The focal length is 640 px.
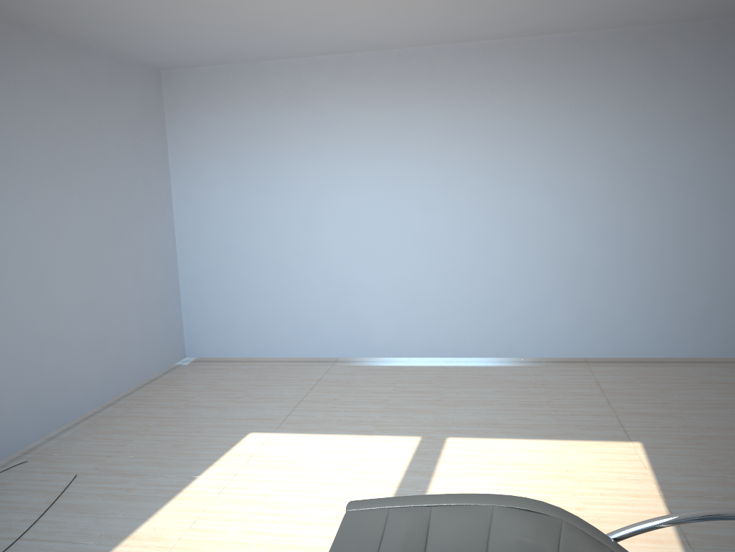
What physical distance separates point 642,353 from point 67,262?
4.93 m

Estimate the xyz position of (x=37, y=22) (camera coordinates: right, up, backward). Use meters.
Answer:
(-2.32, 1.78, -4.47)

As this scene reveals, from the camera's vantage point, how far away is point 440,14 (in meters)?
4.77

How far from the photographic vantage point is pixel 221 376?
6.01 m

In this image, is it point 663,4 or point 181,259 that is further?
point 181,259

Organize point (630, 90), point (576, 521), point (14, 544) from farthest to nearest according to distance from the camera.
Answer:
point (630, 90) → point (14, 544) → point (576, 521)

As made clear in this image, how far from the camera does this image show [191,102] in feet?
20.5

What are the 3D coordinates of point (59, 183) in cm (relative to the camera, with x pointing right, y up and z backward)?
(-229, 69, -474)

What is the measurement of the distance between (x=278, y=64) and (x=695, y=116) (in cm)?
375

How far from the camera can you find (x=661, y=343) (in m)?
5.74

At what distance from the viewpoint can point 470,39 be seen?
5.59 meters

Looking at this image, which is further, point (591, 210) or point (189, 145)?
point (189, 145)

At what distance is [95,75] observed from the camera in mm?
5212

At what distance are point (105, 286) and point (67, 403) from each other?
3.31 ft

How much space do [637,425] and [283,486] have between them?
240 cm

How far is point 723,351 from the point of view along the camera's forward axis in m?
5.65

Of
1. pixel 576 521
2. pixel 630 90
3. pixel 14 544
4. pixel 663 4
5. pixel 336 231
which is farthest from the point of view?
pixel 336 231

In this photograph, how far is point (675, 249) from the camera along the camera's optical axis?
5614mm

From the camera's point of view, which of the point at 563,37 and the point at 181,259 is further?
the point at 181,259

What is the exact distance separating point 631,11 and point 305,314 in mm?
3869

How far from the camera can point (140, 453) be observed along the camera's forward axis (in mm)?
4224

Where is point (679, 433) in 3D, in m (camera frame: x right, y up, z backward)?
(2.03, -1.02, -4.13)

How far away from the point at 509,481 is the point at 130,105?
14.8ft
